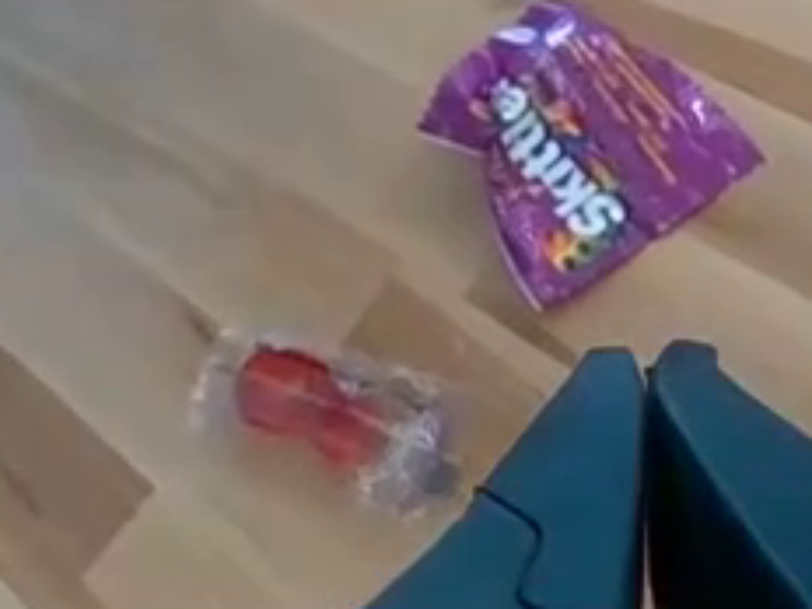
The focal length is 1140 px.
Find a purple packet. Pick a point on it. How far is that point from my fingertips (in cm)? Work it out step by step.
Where the fingertips would meet: pixel (653, 393), depth ≈ 10.9 cm
Purple packet: pixel (586, 145), depth ≈ 30.9 cm
Forward = object depth - fingertip depth = 30.9 - 10.9 = 20.0 cm
Right of the fingertips ≈ 0.1 cm
Down from the fingertips ≈ -3.3 cm
Distance = √(forward² + right² + down²) = √(20.0² + 0.1² + (-3.3)²) = 20.3 cm
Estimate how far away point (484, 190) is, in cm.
32.1
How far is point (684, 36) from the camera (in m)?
0.327
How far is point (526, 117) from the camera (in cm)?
31.0
